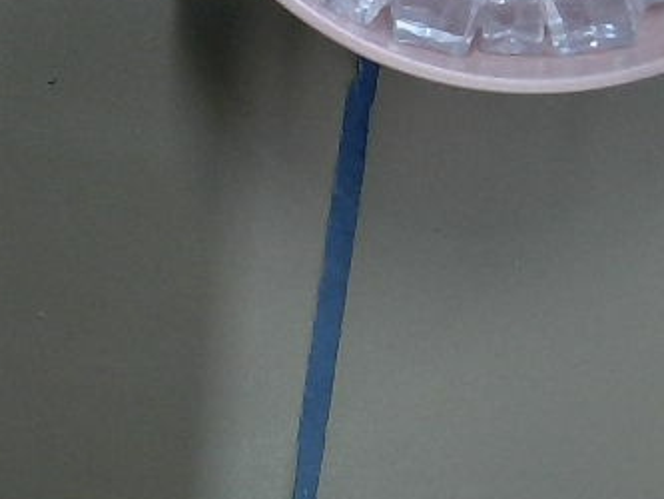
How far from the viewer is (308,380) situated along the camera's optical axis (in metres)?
0.339

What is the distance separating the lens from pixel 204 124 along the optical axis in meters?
0.328

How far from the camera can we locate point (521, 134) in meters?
0.326

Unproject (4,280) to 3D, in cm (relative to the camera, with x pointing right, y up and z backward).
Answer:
(-12.0, -1.1, -33.7)

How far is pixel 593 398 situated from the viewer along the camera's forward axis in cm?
33.7

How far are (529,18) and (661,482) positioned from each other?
180 mm

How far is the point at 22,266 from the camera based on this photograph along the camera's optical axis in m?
0.336

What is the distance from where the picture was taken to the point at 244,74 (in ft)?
1.068

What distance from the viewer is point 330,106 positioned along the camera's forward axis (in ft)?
1.070

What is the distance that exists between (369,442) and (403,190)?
0.093 metres

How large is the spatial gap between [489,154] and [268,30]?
3.54 inches

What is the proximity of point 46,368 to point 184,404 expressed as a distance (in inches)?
2.07

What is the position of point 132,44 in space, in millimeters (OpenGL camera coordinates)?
(-71, 73, -325)

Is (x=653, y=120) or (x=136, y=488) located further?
(x=136, y=488)

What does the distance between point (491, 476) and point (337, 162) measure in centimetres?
12.8

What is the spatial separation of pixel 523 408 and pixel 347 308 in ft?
0.241

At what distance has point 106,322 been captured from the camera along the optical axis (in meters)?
0.338

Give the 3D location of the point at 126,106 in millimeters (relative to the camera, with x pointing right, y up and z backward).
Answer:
(-74, 51, -328)

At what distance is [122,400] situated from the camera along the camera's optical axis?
34.1cm
